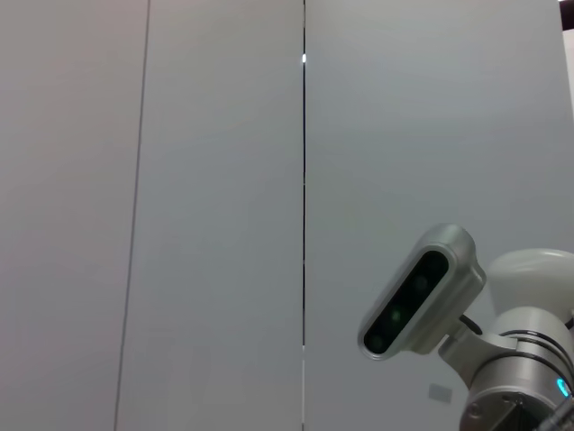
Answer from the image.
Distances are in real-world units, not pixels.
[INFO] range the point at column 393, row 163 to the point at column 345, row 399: 35 cm
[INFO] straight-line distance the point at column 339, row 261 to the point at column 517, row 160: 28 cm
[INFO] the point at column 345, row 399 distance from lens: 80 cm
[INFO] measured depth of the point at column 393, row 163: 80 cm
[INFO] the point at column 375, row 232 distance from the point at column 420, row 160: 12 cm
